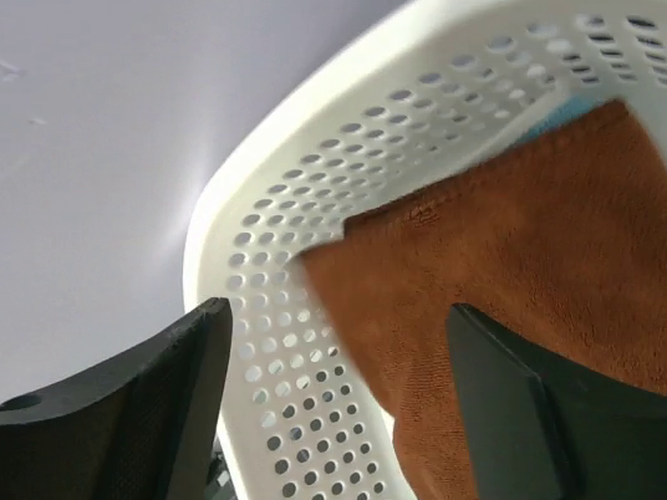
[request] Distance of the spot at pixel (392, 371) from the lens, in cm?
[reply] Depth: 22.2 centimetres.
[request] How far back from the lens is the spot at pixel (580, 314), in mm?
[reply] 168 millimetres or so.
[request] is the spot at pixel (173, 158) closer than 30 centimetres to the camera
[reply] yes
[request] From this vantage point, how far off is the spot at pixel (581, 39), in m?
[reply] Estimated at 0.125 metres.
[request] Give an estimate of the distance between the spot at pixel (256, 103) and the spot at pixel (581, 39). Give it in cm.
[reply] That's roughly 12.2 centimetres.
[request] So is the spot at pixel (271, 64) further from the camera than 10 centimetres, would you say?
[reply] yes
